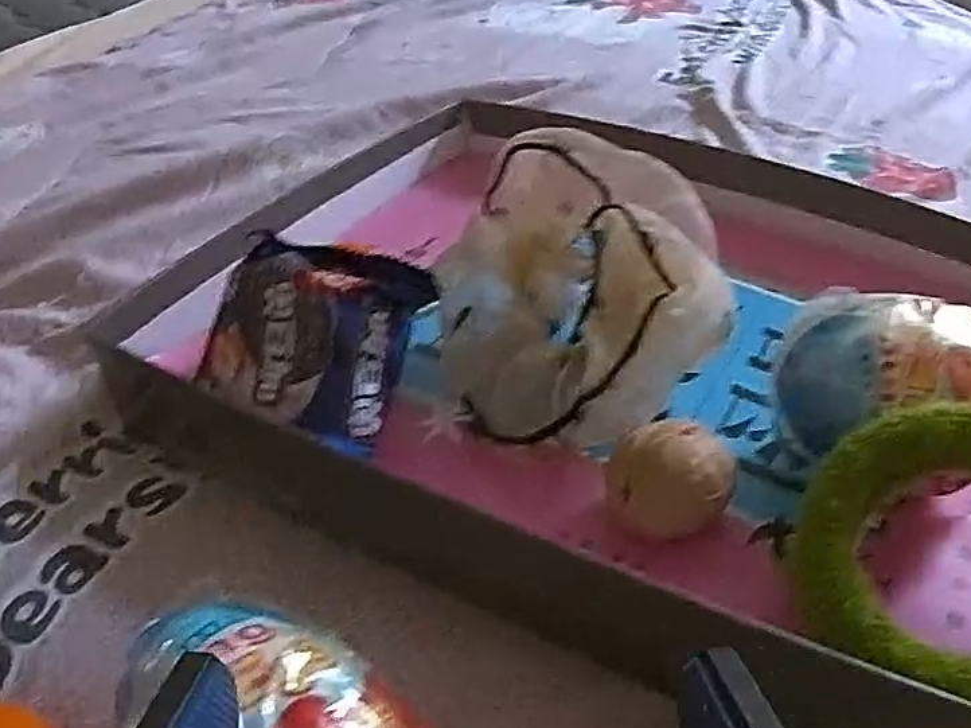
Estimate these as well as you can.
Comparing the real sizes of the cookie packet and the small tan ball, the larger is the cookie packet.
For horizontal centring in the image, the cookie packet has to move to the right.
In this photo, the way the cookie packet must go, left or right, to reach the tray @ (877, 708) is right.
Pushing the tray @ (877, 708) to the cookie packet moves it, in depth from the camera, farther
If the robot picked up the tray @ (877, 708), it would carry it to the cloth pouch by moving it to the left in the frame.
